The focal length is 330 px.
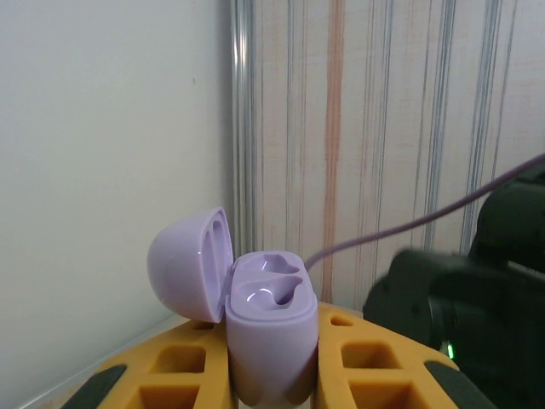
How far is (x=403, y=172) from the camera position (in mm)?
724

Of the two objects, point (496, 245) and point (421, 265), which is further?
point (496, 245)

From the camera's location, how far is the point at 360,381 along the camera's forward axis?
0.188ft

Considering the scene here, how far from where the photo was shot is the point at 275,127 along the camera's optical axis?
0.861 metres

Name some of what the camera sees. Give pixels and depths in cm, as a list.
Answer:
- purple case [268,336]: 6.4 cm

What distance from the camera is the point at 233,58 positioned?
0.858 meters

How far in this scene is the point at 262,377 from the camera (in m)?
0.067

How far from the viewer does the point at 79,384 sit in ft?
1.739

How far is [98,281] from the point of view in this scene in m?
0.658

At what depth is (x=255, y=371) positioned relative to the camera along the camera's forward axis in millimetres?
67

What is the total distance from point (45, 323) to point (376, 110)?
0.773 m

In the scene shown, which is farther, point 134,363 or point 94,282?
point 94,282

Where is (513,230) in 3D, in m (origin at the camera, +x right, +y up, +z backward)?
(0.155, -0.018, -0.209)

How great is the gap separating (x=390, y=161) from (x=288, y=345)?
729mm

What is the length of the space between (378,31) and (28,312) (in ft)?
2.820

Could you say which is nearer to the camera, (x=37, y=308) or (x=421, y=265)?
(x=421, y=265)

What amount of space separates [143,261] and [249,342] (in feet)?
2.447

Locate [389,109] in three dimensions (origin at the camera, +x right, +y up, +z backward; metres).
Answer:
(0.262, 0.202, -0.719)
